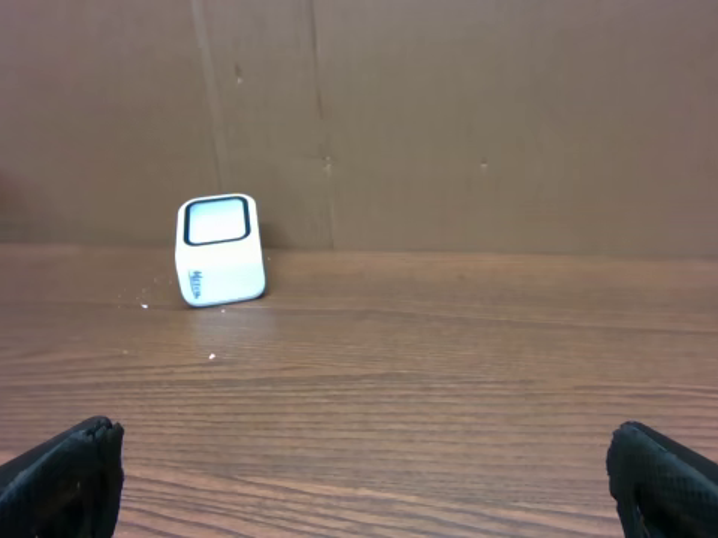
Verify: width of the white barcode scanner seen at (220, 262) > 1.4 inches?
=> yep
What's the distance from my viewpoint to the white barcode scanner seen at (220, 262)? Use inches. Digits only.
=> 20.0
